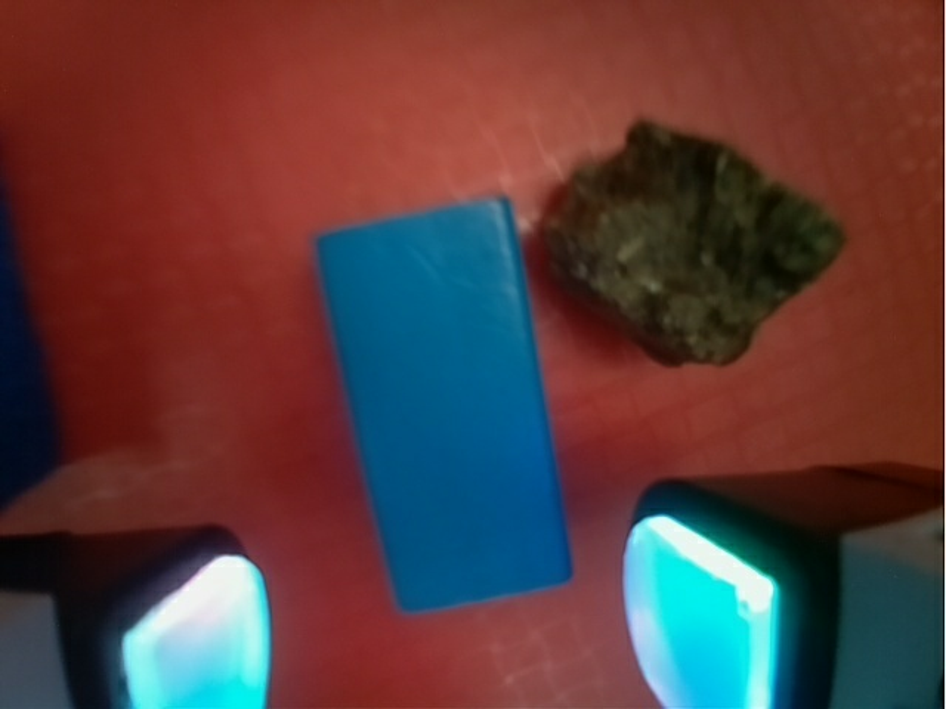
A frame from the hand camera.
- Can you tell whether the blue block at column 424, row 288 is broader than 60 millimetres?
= no
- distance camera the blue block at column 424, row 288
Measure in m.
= 0.068
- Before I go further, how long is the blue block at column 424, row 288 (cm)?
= 5.7
